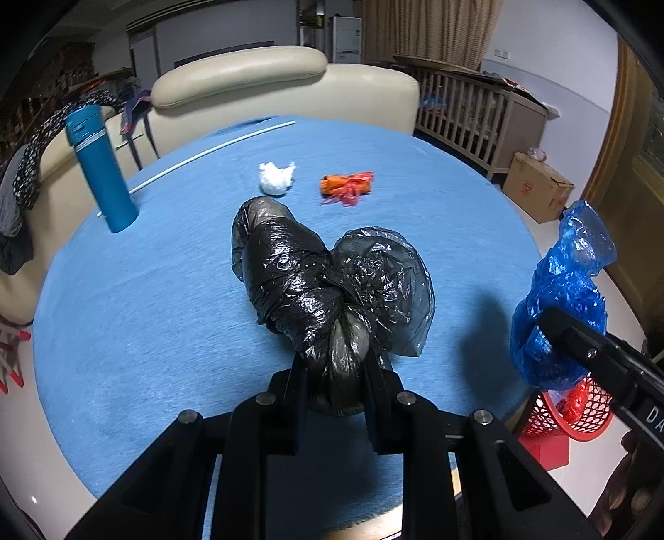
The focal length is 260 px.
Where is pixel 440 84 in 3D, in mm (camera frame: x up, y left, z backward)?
(1696, -917, -1508)

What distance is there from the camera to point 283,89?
572 mm

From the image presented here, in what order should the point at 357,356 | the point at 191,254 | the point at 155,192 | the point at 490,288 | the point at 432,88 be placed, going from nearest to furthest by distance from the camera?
the point at 357,356
the point at 490,288
the point at 191,254
the point at 155,192
the point at 432,88

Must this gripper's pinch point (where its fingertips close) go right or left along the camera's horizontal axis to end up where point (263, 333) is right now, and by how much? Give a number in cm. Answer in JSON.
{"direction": "left", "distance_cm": 5.3}

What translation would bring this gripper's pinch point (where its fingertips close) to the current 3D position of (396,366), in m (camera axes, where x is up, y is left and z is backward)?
(-0.024, -0.048, -0.045)

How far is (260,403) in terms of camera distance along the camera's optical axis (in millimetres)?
73

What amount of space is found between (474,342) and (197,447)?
20.3 centimetres

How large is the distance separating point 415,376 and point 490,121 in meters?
1.99

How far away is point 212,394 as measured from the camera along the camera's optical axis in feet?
0.52

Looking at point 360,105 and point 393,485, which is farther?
point 360,105

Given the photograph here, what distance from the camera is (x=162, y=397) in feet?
0.49

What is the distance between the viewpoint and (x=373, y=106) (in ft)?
2.23

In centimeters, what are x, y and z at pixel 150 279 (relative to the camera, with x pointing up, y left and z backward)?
(0.7, 19.6, -22.6)

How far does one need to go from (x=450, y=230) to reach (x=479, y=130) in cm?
185.0

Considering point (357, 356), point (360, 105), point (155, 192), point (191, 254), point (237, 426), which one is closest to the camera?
point (237, 426)

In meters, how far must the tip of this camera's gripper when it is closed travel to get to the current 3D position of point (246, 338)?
0.09

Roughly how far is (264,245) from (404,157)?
418 mm

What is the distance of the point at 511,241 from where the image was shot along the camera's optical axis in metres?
0.27

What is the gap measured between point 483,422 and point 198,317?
0.21 metres

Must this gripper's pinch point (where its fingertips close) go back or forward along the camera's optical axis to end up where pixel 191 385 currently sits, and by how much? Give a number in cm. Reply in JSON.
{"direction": "forward", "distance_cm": 2.9}

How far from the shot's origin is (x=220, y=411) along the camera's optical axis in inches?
5.90

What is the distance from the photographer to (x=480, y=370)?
16.9 cm

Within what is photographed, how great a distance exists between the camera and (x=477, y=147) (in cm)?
149.1

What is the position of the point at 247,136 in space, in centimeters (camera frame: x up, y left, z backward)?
(36.3, 20.2, -52.0)

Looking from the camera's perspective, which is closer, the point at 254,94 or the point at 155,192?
the point at 155,192

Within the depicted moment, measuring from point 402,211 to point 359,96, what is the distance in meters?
0.61
